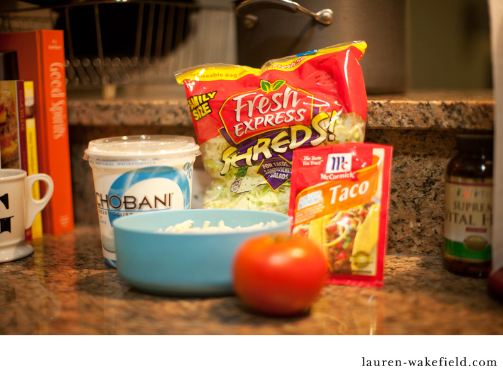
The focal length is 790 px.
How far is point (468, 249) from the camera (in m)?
0.804
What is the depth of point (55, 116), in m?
0.977
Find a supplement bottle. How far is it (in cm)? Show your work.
Position in the image: (469, 207)
Endpoints: (466, 275), (473, 134)
Size in the image = sqrt((473 - 466)^2 + (275 - 134)^2) = 141 px
Real size: about 14.2 cm
Distance from the camera = focal length * real size / size in the image = 790 * 14.2 / 141 = 79.6 cm
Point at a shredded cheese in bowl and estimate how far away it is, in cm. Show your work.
Position in the image: (209, 228)
Endpoints: (155, 232), (276, 224)
Size in the image = sqrt((276 - 155)^2 + (232 - 224)^2) = 121 px
Real size: about 12.3 cm
Distance from the camera = focal length * real size / size in the image = 790 * 12.3 / 121 = 80.3 cm
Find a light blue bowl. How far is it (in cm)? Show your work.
Position in the image: (185, 250)
Endpoints: (117, 261), (288, 231)
Size in the image = sqrt((288 - 117)^2 + (261 - 231)^2) = 174 px
Real size: about 16.3 cm
Distance from the camera = focal length * real size / size in the image = 790 * 16.3 / 174 = 74.0 cm
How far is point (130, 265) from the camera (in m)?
0.756
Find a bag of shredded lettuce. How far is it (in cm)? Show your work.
Position in the image: (273, 121)
Endpoints: (203, 162), (365, 47)
Size in the image = sqrt((365 - 203)^2 + (162 - 47)^2) = 199 px
Real size: about 21.8 cm
Distance from the camera = focal length * real size / size in the image = 790 * 21.8 / 199 = 86.5 cm
